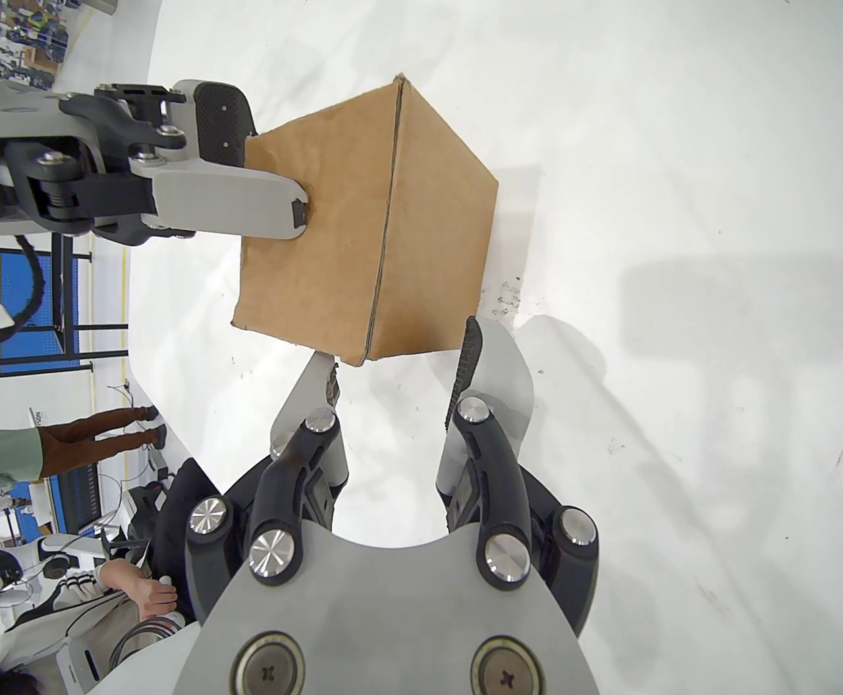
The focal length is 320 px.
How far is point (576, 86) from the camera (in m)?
0.12
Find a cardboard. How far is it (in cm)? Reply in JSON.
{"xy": [382, 274], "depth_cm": 9.8}
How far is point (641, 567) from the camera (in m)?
0.12
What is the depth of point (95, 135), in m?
0.09
